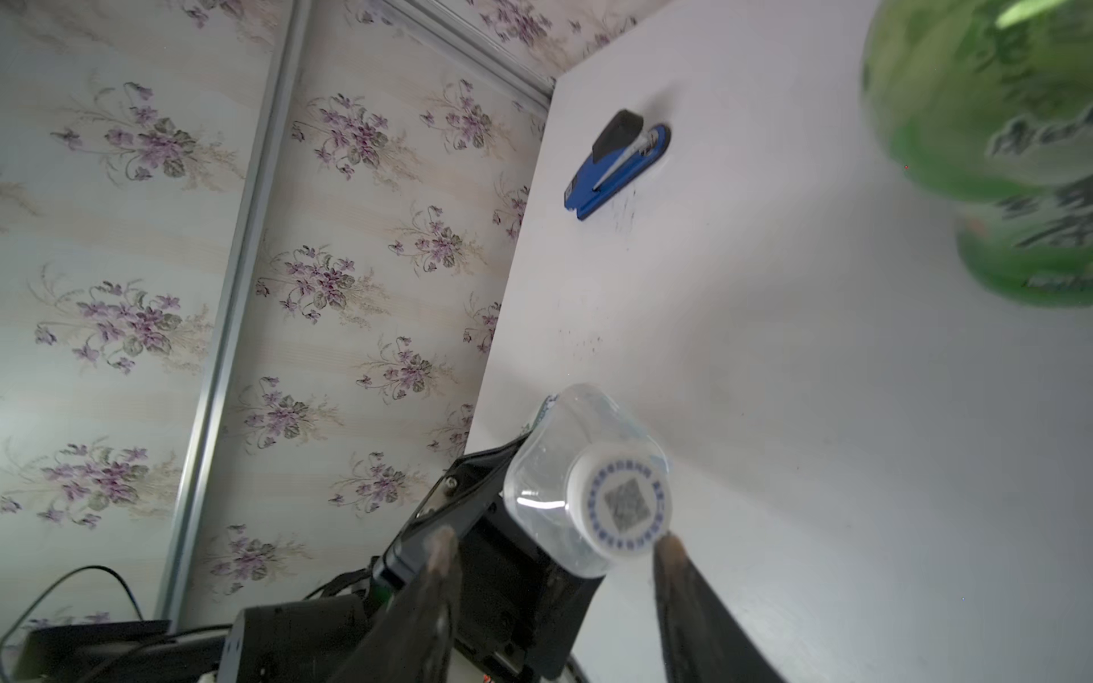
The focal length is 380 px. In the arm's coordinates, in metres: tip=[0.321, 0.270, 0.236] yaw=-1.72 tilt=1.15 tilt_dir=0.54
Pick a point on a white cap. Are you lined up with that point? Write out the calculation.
White cap: at (624, 502)
Spot straight below the gripper: (881, 512)
Error right in the image ≈ -0.003 m
Error up in the image ≈ 0.011 m
Image right, in the arm's axes = (cos(yaw), sin(yaw)) = (cos(-1.72), sin(-1.72)) = (-0.149, -0.989)
Image up, in the arm's axes = (-sin(yaw), cos(yaw)) = (0.989, -0.149)
Move = error right × image right + error up × image up = -0.003 × (-0.149, -0.989) + 0.011 × (0.989, -0.149) = (0.011, 0.001) m
Goal = tip + move = (0.321, 0.270) + (0.011, 0.001) = (0.332, 0.271) m
Distance to move = √(0.011² + 0.001²) = 0.011 m
Lined up (within 0.02 m)? 0.011 < 0.02, so yes
